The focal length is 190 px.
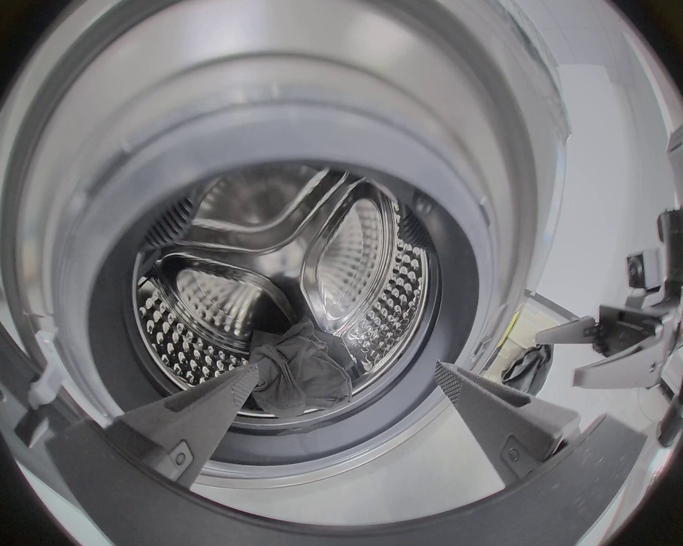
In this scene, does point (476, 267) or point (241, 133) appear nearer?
point (241, 133)

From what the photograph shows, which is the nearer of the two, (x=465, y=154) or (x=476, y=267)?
(x=465, y=154)

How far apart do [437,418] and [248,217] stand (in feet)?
1.614

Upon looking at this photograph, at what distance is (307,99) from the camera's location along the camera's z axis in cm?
4.8

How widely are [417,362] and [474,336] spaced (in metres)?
0.087

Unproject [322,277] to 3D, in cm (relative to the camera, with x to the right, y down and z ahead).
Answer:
(-4.0, 0.9, 39.9)

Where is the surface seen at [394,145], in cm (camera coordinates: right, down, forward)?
(2.0, -4.8, 6.1)

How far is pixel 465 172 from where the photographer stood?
0.275ft

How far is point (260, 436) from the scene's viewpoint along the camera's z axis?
0.180 m

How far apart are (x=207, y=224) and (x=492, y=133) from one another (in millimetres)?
402

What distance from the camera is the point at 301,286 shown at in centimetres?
38.3

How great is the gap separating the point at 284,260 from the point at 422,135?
1.075 ft

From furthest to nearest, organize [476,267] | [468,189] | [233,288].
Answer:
[233,288]
[476,267]
[468,189]

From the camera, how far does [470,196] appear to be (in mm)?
90

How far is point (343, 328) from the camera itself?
45.5cm

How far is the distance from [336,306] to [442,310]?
28.4cm

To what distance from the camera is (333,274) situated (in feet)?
1.342

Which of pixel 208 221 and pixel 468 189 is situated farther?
pixel 208 221

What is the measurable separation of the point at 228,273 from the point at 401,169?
366 millimetres

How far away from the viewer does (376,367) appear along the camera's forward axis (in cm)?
27.9

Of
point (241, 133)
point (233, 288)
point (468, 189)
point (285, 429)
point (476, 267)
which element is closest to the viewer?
point (241, 133)

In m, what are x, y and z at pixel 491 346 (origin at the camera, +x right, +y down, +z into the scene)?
(0.205, 0.101, 0.204)

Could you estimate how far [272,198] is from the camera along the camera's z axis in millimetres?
314
